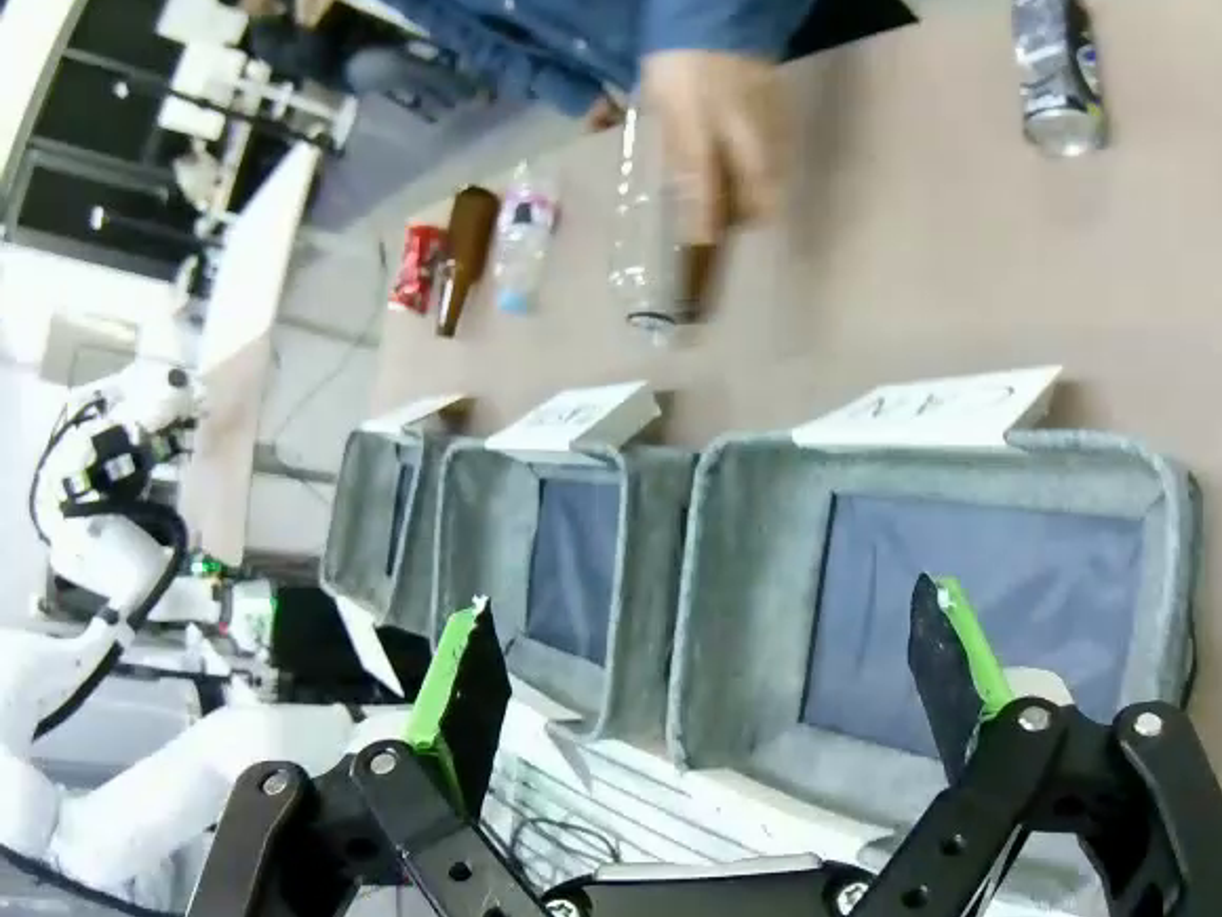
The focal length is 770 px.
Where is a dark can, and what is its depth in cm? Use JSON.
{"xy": [1050, 20], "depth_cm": 39.6}
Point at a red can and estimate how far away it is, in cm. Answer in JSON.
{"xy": [424, 245], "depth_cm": 102.5}
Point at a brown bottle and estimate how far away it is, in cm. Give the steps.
Location: (475, 209)
Opposite edges: (446, 335), (479, 189)
Span in pixels = √((479 − 446)² + (335 − 189)²) = 150 px
Real span ≈ 19.3 cm
Distance = focal length × real span ÷ span in pixels = 770 × 19.3 ÷ 150 = 99.1 cm
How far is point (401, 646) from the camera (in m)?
0.83
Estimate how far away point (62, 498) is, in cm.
67.9
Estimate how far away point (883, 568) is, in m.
0.48
